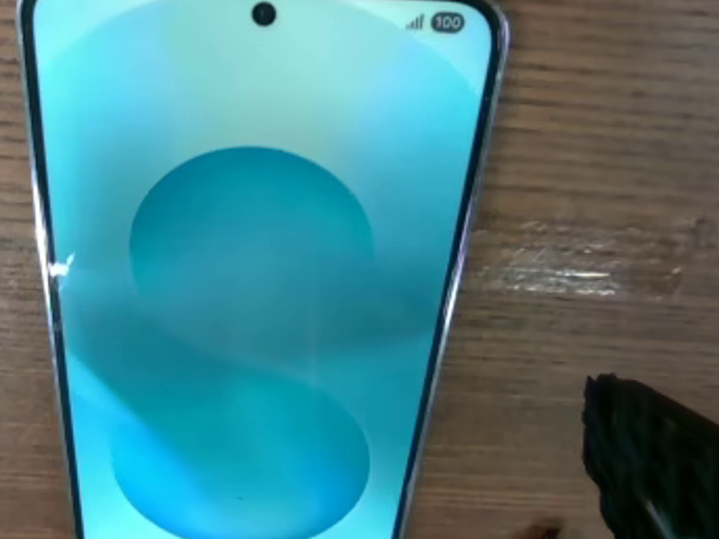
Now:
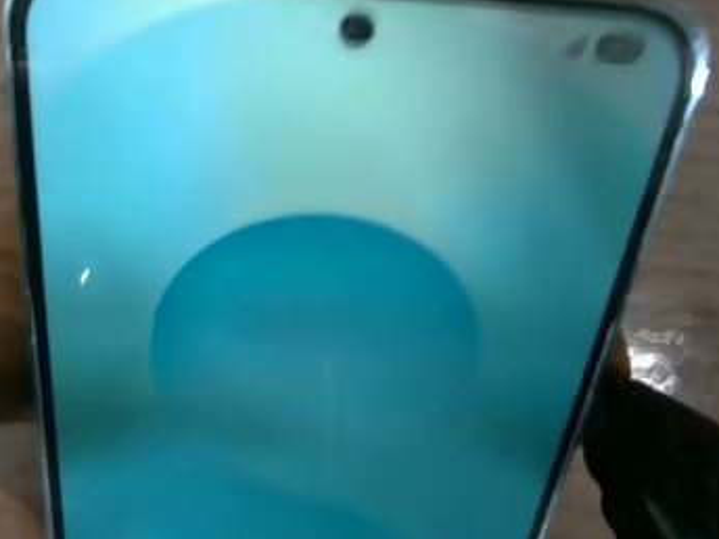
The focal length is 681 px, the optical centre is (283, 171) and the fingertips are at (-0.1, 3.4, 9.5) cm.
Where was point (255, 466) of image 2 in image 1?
[212, 341]
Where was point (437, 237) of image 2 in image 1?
[332, 161]
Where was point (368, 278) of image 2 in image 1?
[285, 193]
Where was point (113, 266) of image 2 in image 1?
[100, 194]
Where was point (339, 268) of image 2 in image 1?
[263, 186]
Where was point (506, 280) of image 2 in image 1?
[385, 192]
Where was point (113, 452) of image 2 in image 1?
[106, 339]
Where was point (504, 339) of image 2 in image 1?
[388, 236]
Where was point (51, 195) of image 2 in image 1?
[54, 142]
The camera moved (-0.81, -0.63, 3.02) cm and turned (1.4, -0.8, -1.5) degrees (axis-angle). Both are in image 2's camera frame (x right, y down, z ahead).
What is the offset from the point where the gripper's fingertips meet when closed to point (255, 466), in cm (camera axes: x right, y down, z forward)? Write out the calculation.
In image 1: (212, 341)
Lens distortion: small
With the camera's turn undone = (212, 341) rotated by (-1.4, 0.8, 1.5) degrees = (217, 357)
Shift in y = 357 − 466 = -109 px
Pixels from centre = 357 − 171 = 186 px
Depth = (focal length × move down − pixels from centre × move ahead) / shift = (681 × (-0.63) − 186 × 3.02) / (-109) = (-429.03 − 561.72) / (-109) = -990.75 / (-109) = 9.1 cm
Right of the camera = (x − centre x) × depth / focal length = (255 − 283) × 9.1 / 681 = -0.4 cm
Down from the camera = (y − centre y) × depth / focal length = (466 − 171) × 9.1 / 681 = 3.9 cm
From the fingertips = (right, down, depth) − fingertips = (-0.4, 3.9, 9.1) − (-0.1, 3.4, 9.5) = (-0.3, 0.5, -0.4) cm
Would closing now pinch that exact spot? yes
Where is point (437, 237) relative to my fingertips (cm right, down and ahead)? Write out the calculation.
In image 1: (332, 161)
Lens distortion: small
With the camera's turn undone = (332, 161) rotated by (-1.4, 0.8, 1.5) degrees = (342, 179)
Shift in x = 342 − 437 = -95 px
Pixels from centre = 342 − 283 = 59 px
Depth = (focal length × move right − pixels from centre × move ahead) / shift = (681 × (-0.81) − 59 × 3.02) / (-95) = (-551.61 − 178.18) / (-95) = -729.79 / (-95) = 7.7 cm
Right of the camera = (x − centre x) × depth / focal length = (437 − 283) × 7.7 / 681 = 1.7 cm
Down from the camera = (y − centre y) × depth / focal length = (237 − 171) × 7.7 / 681 = 0.7 cm
From the fingertips = (right, down, depth) − fingertips = (1.7, 0.7, 7.7) − (-0.1, 3.4, 9.5) = (1.8, -2.7, -1.8) cm
Would closing now pinch that exact spot? no
